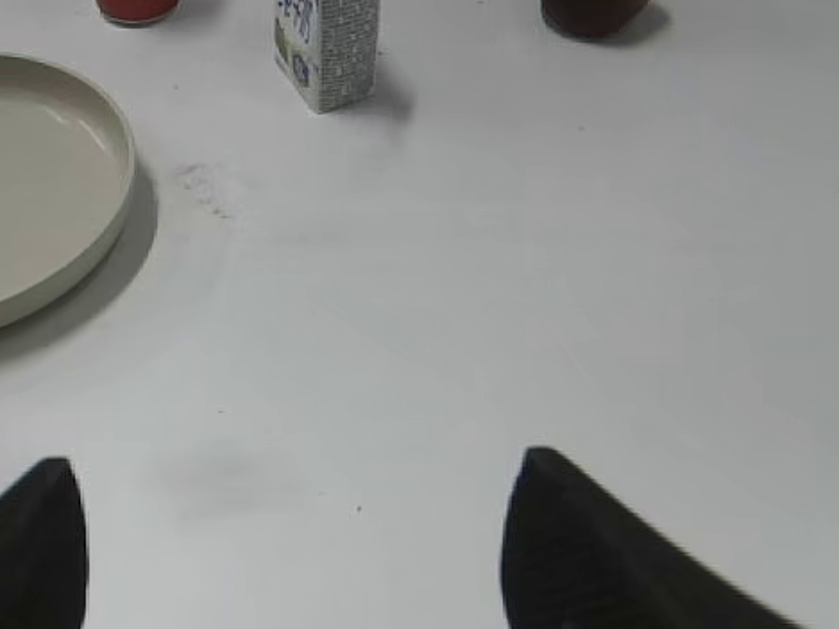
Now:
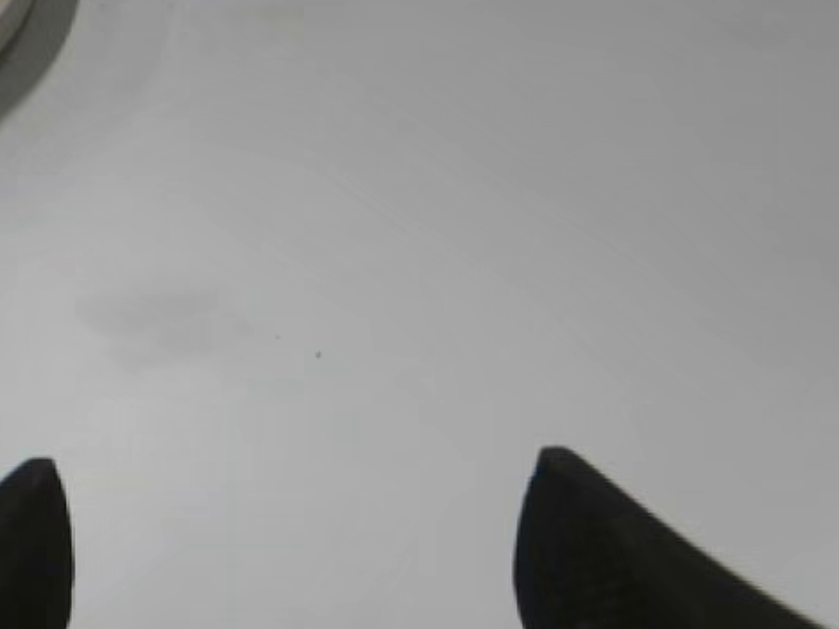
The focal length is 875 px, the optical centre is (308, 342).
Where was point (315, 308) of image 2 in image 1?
[356, 472]
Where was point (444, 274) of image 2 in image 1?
[470, 442]
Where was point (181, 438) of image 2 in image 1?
[235, 587]
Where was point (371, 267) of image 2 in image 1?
[404, 437]
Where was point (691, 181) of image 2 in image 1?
[683, 365]
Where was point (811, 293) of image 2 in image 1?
[805, 458]
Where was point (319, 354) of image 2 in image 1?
[360, 512]
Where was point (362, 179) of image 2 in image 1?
[393, 366]
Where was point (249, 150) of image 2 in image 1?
[296, 344]
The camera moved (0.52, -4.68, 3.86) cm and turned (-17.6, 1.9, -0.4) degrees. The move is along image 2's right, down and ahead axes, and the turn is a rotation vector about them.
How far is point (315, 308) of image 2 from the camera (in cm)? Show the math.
Same point in image 1: (356, 472)
Lens distortion: small
Corrected for the turn = (356, 472) rotated by (17.6, -1.9, 0.4) degrees = (327, 201)
Parallax in y = 201 - 308 = -107 px
Pixels from centre = 201 - 342 = -141 px
Depth = (focal length · move down - pixels from centre · move ahead) / parallax = (875 · (-4.68) - (-141) · 3.86) / (-107) = (-4095 - (-544.26)) / (-107) = -3550.74 / (-107) = 33.2 cm
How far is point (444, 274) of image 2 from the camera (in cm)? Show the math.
Same point in image 1: (470, 442)
Lens distortion: small
Corrected for the turn = (470, 442) rotated by (17.6, -1.9, 0.4) degrees = (442, 172)
Parallax in y = 172 - 274 = -102 px
Pixels from centre = 172 - 342 = -170 px
Depth = (focal length · move down - pixels from centre · move ahead) / parallax = (875 · (-4.68) - (-170) · 3.86) / (-102) = (-4095 - (-656.2)) / (-102) = -3438.8 / (-102) = 33.7 cm
